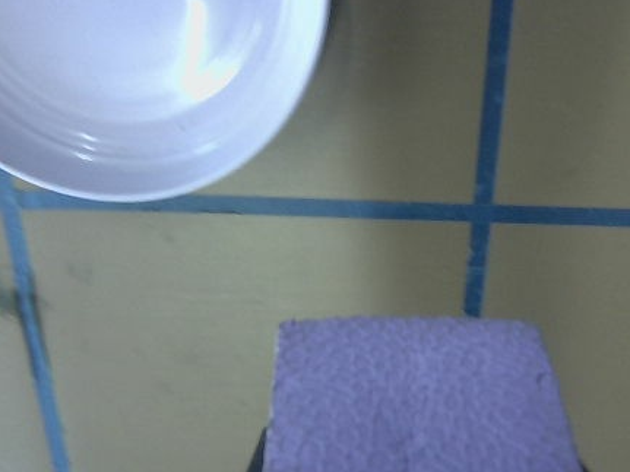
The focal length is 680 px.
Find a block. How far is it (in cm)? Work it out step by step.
Pixel: (415, 428)
Endpoints: (265, 442), (573, 442)
Size in the image = 573 - 265 = 308 px
Actual size ≈ 5.7 cm
Depth = focal length · actual size / size in the image = 680 · 5.7 / 308 = 12.6 cm
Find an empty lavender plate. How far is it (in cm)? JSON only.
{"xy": [103, 12], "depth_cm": 30.2}
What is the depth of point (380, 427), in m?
0.126
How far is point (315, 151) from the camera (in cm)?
32.9
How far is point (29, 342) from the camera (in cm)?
37.8
